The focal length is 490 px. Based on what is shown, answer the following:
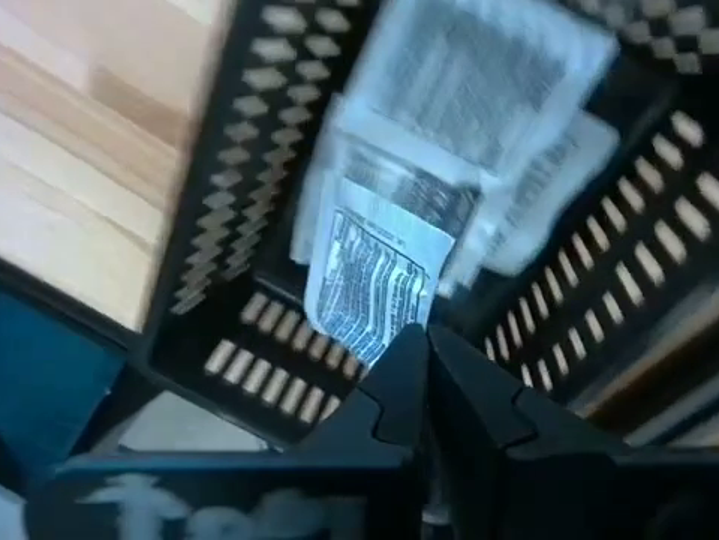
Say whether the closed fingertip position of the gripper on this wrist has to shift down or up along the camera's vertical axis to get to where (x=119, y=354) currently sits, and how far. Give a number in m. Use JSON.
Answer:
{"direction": "down", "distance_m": 0.020}

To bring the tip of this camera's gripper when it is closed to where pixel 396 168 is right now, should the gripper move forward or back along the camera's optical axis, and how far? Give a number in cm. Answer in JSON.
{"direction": "forward", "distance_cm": 3.5}

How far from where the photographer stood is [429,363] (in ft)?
0.295

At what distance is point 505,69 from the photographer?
12.7cm

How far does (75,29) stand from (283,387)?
0.131 m

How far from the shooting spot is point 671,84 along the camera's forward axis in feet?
0.399

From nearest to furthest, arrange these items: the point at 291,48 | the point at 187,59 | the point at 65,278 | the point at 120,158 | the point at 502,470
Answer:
the point at 502,470 < the point at 291,48 < the point at 187,59 < the point at 120,158 < the point at 65,278

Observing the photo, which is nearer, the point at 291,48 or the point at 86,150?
the point at 291,48

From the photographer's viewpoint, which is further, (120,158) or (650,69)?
(120,158)

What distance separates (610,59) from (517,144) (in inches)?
1.25

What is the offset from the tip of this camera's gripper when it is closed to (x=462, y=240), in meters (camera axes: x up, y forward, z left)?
(0.027, 0.039, -0.014)

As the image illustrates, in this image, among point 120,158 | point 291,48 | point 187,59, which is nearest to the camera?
point 291,48

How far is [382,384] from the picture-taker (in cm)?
7.6

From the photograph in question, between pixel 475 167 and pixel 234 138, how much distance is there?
6.6cm

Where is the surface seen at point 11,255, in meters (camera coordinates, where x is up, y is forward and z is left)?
(0.006, 0.217, 0.148)

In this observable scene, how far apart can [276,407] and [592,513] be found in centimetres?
13.4

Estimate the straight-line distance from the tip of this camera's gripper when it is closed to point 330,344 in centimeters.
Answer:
8.2

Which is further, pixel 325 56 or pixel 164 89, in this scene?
pixel 164 89

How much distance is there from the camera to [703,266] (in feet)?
0.331

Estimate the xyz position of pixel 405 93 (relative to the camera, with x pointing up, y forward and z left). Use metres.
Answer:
(0.049, 0.136, -0.013)

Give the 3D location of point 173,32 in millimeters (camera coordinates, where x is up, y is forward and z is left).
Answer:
(71, 150, 56)

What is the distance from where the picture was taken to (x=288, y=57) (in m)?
0.116

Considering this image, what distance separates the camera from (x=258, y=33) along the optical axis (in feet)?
0.331

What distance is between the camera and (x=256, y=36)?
4.00 inches

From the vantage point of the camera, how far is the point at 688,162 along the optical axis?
4.54 inches

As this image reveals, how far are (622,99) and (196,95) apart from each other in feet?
0.416

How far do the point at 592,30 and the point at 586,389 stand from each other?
3.55 inches
